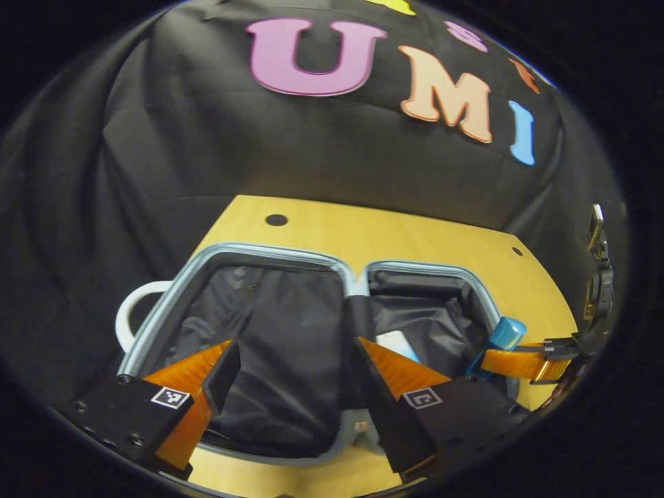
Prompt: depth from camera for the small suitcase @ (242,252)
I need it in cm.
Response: 30.3

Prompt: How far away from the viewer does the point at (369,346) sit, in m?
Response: 0.127

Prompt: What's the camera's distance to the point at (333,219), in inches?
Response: 22.1

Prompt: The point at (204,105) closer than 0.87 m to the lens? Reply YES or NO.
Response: YES

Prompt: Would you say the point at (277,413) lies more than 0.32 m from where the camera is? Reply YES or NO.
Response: NO

